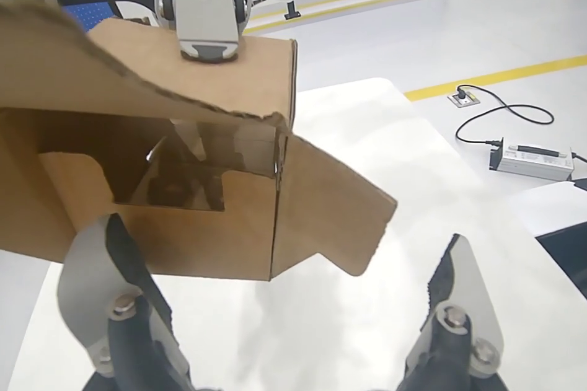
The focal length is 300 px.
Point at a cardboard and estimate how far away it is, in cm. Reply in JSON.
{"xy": [225, 201], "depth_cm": 10.4}
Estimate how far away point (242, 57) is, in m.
0.106
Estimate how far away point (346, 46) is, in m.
2.103
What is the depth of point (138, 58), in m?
0.096
